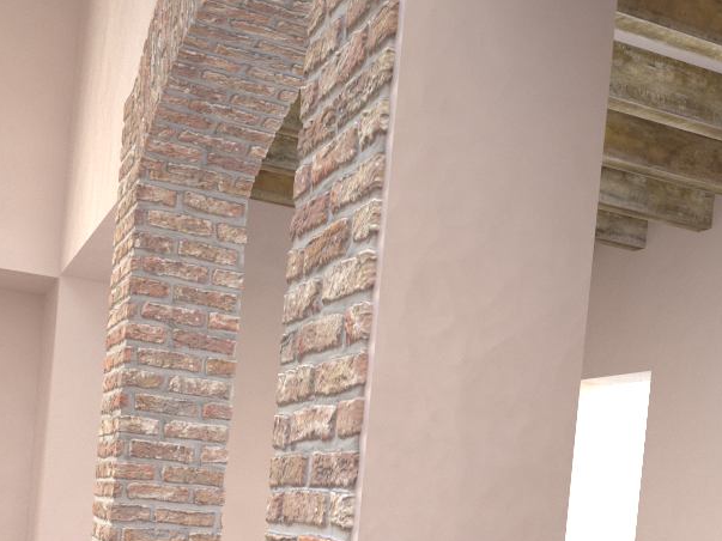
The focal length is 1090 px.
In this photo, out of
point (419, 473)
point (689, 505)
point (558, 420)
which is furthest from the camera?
point (689, 505)

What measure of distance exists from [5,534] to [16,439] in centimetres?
56

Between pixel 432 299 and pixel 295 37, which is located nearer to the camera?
pixel 432 299

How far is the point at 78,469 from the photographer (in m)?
5.83

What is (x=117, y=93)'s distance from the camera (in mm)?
4661

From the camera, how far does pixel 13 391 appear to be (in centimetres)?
650

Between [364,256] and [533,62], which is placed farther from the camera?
[533,62]

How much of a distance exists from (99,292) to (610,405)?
5440 mm

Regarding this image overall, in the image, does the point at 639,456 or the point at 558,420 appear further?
the point at 639,456

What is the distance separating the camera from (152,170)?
155 inches

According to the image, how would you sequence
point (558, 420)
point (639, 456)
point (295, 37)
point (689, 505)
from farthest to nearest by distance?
point (639, 456) > point (689, 505) > point (295, 37) > point (558, 420)

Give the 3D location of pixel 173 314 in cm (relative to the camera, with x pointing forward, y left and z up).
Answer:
(388, 65, -15)

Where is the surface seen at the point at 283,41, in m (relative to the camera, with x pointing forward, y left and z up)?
(3.40, 0.22, 0.63)

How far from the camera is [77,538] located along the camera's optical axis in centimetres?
575

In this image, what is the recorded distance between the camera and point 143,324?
3.83 metres

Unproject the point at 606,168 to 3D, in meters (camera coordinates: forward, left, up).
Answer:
(5.41, -1.17, 0.47)

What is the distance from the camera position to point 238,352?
6.35m

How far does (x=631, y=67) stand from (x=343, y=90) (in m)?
2.43

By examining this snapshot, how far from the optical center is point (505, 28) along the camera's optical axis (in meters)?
1.90

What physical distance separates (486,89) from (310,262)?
43 cm

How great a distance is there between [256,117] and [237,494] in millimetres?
3016

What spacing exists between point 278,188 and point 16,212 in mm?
1393

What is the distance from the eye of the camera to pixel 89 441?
19.3 ft
